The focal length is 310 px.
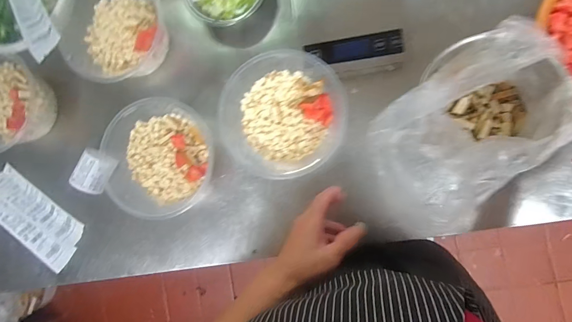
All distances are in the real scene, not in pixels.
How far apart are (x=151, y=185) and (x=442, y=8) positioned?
0.514 meters

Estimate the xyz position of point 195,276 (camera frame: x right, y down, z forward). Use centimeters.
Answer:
(-37.0, 47.4, 128.8)

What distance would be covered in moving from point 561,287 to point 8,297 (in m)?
2.000

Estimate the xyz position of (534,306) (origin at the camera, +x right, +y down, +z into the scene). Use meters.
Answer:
(0.891, 0.520, 1.129)

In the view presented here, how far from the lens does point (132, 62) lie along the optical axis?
494 mm

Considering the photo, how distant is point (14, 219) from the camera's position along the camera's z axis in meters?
0.558

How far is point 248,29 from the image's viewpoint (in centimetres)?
52.1

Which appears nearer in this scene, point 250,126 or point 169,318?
point 250,126

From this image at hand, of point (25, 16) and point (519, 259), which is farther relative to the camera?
point (519, 259)

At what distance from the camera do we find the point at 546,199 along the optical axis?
487 mm

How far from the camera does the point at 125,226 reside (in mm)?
527

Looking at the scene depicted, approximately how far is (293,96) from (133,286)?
3.954 feet

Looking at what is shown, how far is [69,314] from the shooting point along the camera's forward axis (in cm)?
143.3

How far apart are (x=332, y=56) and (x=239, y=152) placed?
0.203 meters

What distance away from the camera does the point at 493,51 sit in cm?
34.4

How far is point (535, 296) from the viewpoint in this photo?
1.128 meters

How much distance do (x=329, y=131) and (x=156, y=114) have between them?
0.864 ft

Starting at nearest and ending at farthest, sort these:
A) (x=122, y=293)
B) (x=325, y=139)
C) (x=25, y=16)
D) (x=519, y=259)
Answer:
(x=325, y=139) → (x=25, y=16) → (x=519, y=259) → (x=122, y=293)

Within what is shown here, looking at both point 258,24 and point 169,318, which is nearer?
point 258,24

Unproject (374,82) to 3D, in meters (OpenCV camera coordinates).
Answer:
(0.132, -0.117, 0.469)

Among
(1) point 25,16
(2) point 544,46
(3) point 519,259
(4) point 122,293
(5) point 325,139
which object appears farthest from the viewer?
(4) point 122,293

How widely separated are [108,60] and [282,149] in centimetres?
31.1

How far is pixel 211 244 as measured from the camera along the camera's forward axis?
19.81 inches
